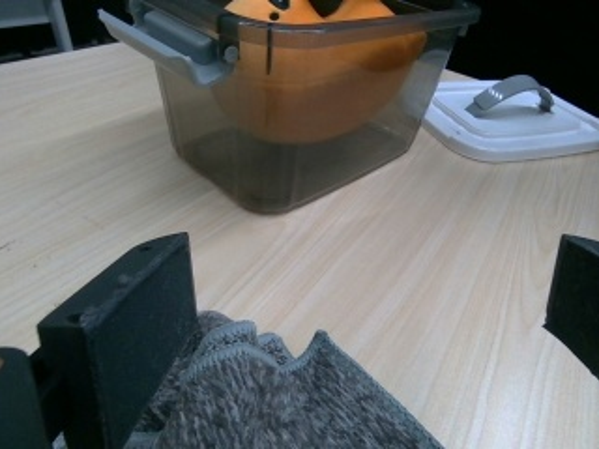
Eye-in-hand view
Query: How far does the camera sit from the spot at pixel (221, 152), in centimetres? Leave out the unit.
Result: 28.1
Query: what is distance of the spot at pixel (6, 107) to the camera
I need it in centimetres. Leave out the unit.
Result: 37.1
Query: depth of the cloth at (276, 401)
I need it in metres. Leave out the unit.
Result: 0.153
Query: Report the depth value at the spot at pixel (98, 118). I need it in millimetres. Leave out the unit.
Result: 371
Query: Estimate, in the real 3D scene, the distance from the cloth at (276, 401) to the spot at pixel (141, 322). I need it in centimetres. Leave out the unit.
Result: 9.4
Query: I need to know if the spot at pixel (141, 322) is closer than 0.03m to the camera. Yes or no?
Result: No.
